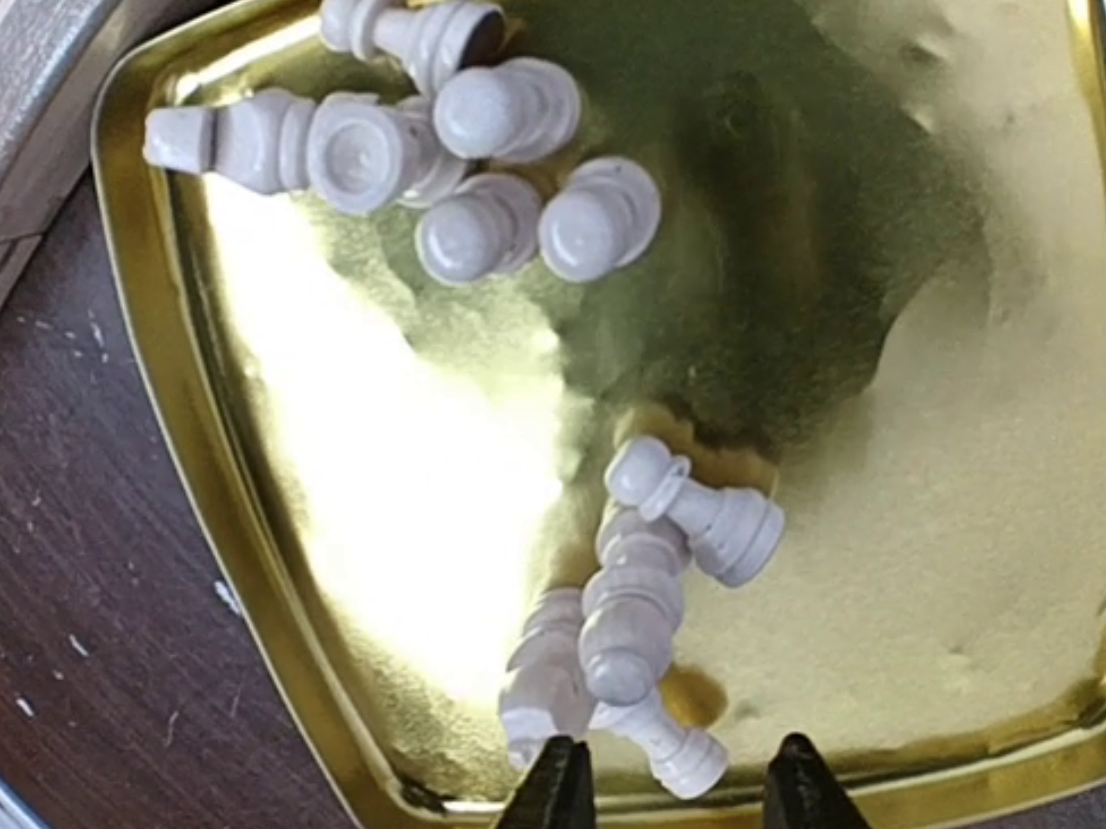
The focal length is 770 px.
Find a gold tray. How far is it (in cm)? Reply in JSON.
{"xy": [916, 306], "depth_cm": 11.8}
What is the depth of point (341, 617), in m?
0.14
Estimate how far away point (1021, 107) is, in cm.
10.8
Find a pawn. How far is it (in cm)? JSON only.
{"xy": [730, 522], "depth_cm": 11.6}
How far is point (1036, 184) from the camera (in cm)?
11.1
